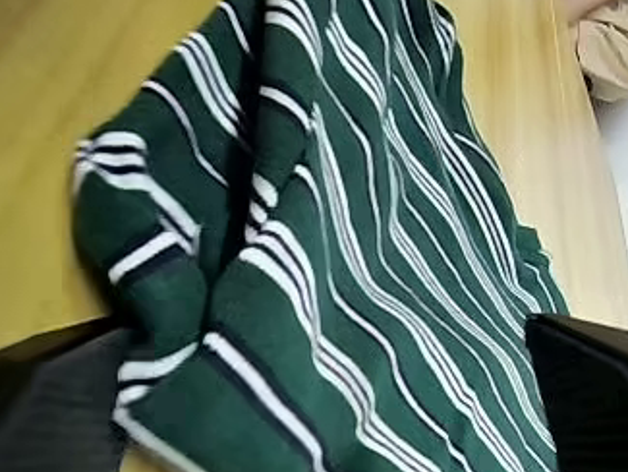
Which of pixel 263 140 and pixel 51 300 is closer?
pixel 51 300

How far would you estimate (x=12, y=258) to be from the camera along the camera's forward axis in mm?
98

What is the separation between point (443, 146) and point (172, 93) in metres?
0.168

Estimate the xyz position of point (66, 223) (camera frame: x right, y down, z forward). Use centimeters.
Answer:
(-4.3, -0.2, 10.6)

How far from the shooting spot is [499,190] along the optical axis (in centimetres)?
31.7

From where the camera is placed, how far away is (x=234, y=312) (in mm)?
110

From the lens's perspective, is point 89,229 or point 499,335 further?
point 499,335

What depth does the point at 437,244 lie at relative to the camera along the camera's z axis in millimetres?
235

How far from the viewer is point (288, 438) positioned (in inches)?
4.58

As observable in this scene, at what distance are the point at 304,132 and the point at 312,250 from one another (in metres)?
0.029

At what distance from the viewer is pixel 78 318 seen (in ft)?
0.333

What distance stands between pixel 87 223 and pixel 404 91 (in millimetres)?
166

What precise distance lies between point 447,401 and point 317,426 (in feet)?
0.275

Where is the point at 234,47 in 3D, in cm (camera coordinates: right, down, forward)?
(-2.0, -4.7, 15.0)

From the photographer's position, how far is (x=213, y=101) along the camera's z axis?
138 millimetres

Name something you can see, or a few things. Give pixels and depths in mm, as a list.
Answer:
- striped hem (281, 354): 116 mm

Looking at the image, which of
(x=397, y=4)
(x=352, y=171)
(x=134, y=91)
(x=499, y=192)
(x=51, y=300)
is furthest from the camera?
(x=499, y=192)

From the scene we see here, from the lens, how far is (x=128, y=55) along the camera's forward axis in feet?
0.414
